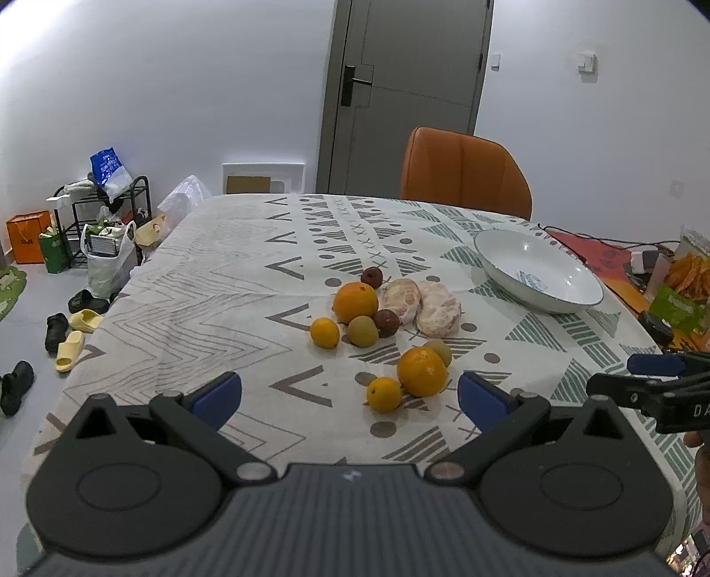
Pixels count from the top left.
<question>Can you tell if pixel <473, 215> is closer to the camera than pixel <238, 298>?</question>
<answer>No.</answer>
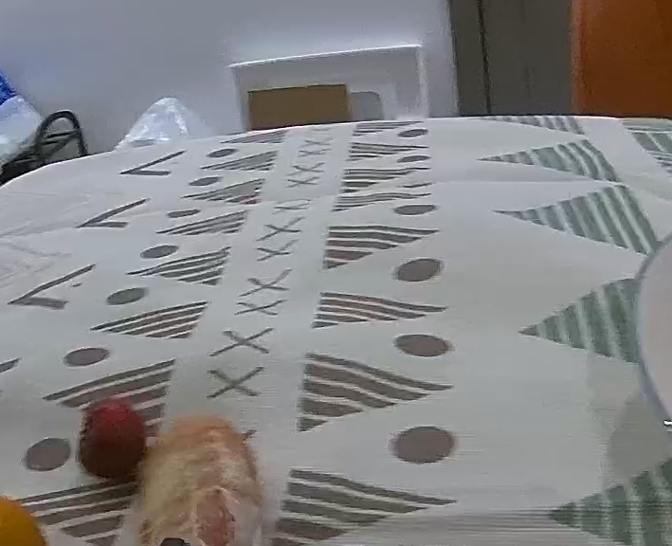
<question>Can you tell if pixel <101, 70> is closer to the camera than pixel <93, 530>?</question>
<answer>No.</answer>
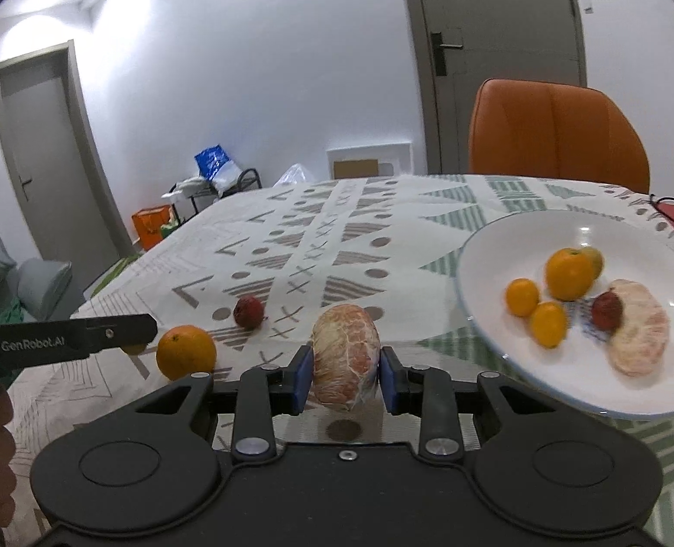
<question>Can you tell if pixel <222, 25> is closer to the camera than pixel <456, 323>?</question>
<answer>No.</answer>
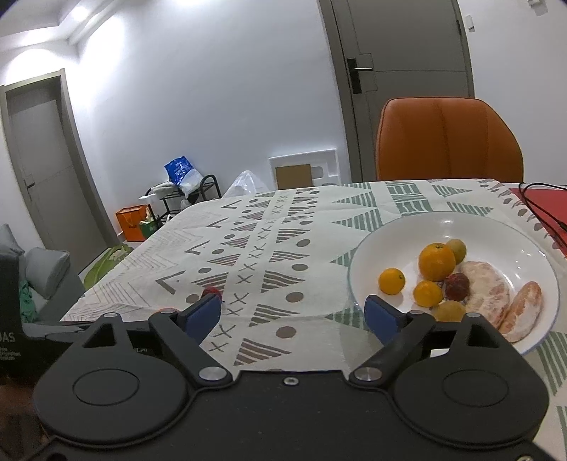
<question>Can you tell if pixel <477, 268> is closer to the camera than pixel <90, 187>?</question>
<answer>Yes.</answer>
